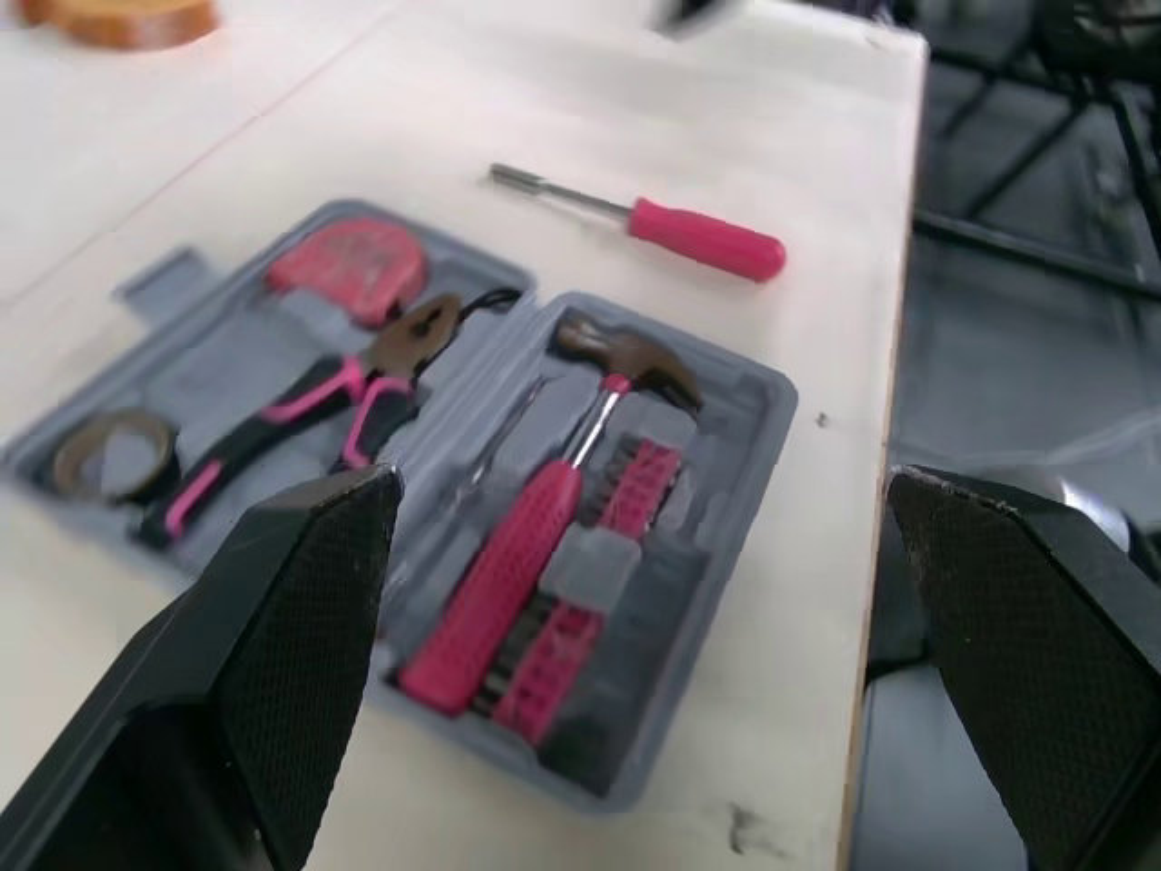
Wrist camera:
The breadth of the tape roll @ (91,440) is about 4 cm.
The estimated depth of the tape roll @ (91,440) from the camera is 26 cm.
